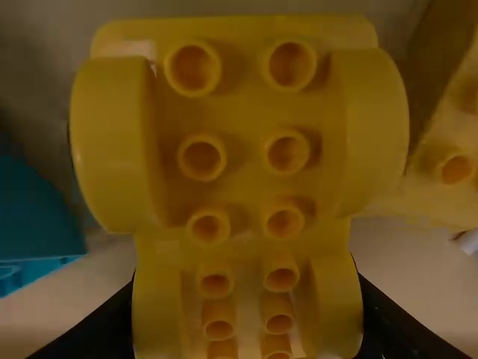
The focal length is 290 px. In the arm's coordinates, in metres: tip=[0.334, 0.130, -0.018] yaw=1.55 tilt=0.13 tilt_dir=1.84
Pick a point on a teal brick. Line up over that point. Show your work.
Teal brick: at (37, 216)
Where the gripper would land: (246, 288)
Gap right in the image ≈ -0.053 m
Gap up in the image ≈ 0.033 m
Image right, in the arm's axes = (cos(yaw), sin(yaw)) = (cos(1.55), sin(1.55)) = (0.021, 1.000)
Image up, in the arm's axes = (-sin(yaw), cos(yaw)) = (-1.000, 0.021)
Move = gap right × image right + gap up × image up = -0.053 × (0.021, 1.000) + 0.033 × (-1.000, 0.021) = (-0.034, -0.052) m
New position = tip + move = (0.334, 0.130) + (-0.034, -0.052) = (0.300, 0.078) m
Distance to move = √((-0.034)² + (-0.052)²) = 0.062 m
Lined up before moving (within 0.02 m)? 0.062 ≥ 0.02, so no
